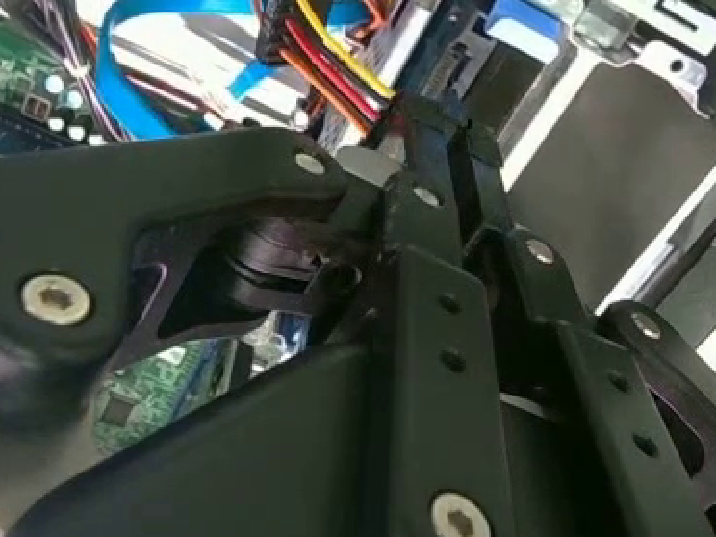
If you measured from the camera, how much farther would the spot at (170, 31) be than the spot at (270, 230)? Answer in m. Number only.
0.217
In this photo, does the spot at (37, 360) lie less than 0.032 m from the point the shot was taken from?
No.
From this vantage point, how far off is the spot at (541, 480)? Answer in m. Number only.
0.088
